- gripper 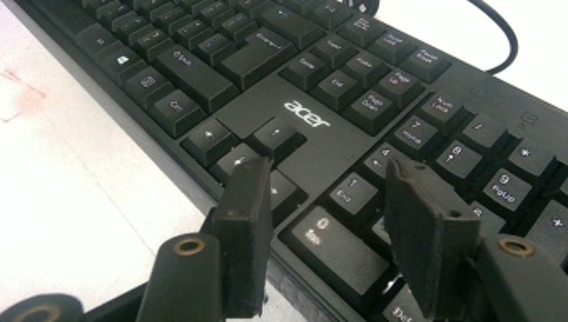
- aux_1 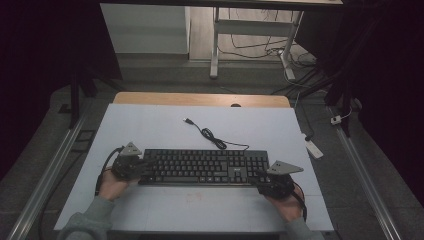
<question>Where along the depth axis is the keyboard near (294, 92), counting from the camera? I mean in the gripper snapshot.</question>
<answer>About 16.5 centimetres.</answer>
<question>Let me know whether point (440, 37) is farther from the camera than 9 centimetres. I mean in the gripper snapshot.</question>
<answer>yes</answer>
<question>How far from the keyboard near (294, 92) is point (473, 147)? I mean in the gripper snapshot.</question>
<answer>7.8 centimetres</answer>
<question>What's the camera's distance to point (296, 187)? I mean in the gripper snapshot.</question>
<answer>Point (296, 187) sits about 13.3 centimetres away.</answer>
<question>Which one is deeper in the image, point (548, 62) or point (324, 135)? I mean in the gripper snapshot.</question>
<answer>Point (548, 62) is the more distant one.</answer>
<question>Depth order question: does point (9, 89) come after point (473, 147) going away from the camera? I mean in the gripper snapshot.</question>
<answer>yes</answer>
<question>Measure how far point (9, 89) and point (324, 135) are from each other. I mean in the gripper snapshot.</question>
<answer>About 18.1 centimetres apart.</answer>
